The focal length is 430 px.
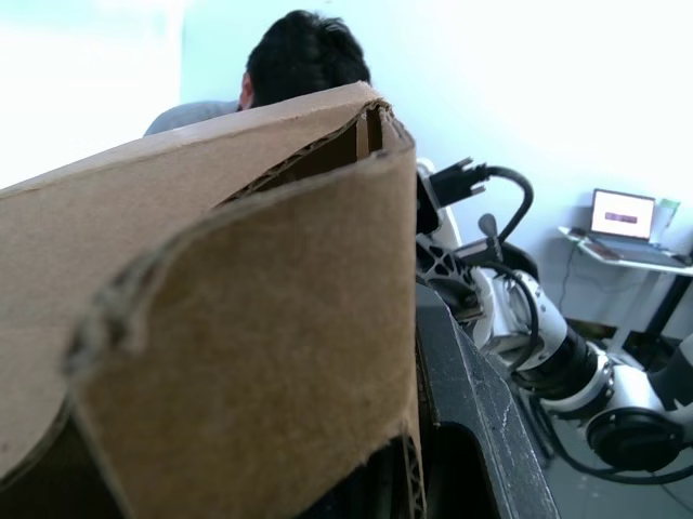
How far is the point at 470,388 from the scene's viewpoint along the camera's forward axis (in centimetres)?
6.4

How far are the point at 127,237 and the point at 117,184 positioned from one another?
1.4cm

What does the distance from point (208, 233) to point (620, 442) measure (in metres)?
0.401

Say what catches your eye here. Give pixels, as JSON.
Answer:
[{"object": "laptop", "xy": [625, 213]}]

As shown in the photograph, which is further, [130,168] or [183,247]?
[130,168]

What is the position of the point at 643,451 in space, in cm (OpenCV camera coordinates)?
(23.7, 15.5, 33.5)

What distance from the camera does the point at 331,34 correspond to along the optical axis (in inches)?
31.70

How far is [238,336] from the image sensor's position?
5.6 cm

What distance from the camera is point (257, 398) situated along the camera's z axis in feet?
0.182

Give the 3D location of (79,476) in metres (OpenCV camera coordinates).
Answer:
(-0.032, 0.026, 0.050)

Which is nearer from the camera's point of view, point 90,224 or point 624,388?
point 90,224

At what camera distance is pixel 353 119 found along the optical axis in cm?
6.7

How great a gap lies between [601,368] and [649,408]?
0.046 m

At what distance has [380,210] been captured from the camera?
0.061 meters

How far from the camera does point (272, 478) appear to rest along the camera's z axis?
0.056 m

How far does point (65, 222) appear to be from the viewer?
0.074 metres

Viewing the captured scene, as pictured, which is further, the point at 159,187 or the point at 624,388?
the point at 624,388

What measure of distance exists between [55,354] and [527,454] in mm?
67
